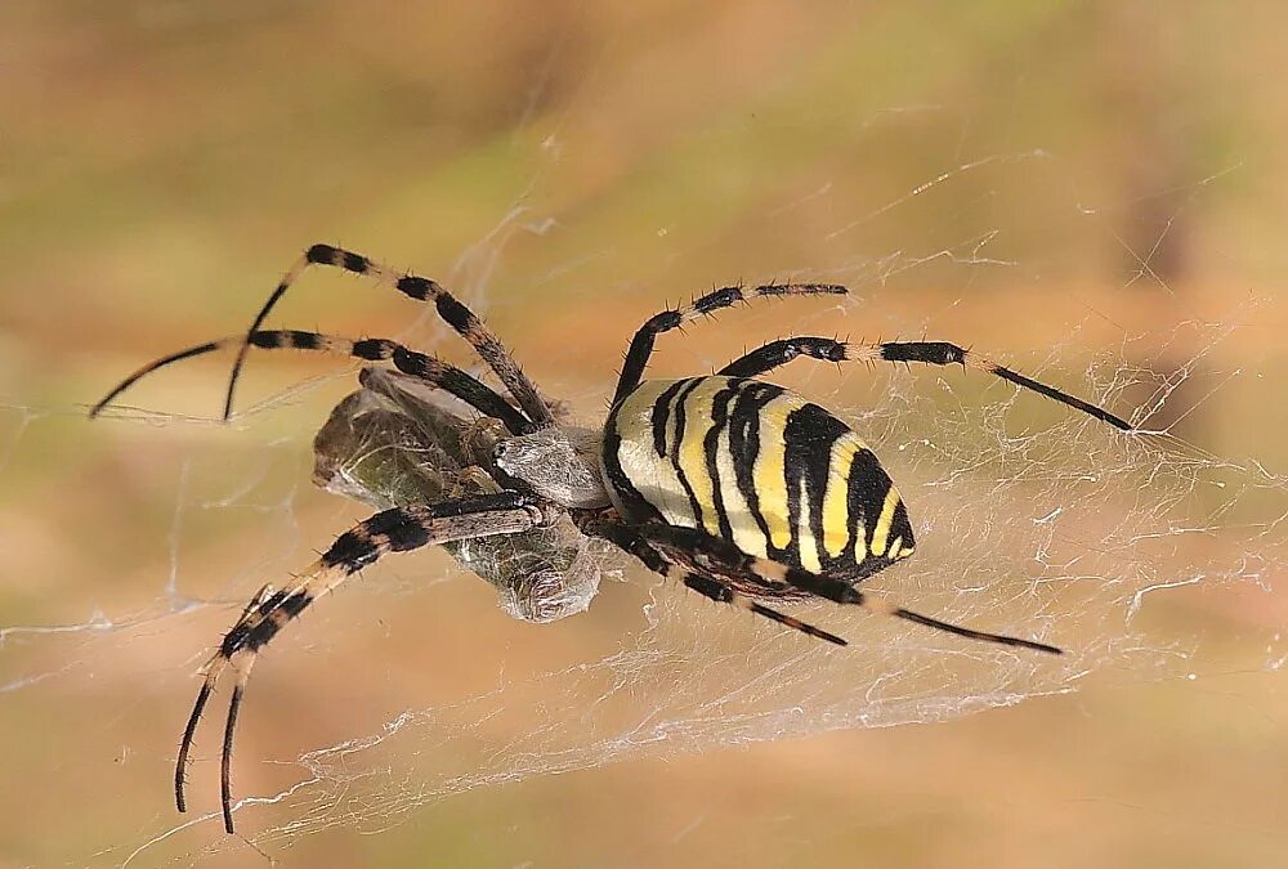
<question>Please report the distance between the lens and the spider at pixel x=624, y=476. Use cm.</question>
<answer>Depth: 7.0 cm.</answer>
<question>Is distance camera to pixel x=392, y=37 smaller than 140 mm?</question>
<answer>yes</answer>
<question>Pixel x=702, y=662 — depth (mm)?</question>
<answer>About 77 mm from the camera.</answer>
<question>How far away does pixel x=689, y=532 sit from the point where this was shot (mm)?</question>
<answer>It's about 68 mm away.</answer>
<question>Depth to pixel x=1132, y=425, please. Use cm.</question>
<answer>Maybe 7.7 cm.</answer>
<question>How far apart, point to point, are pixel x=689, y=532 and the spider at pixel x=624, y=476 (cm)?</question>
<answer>Looks like 0.4 cm.</answer>
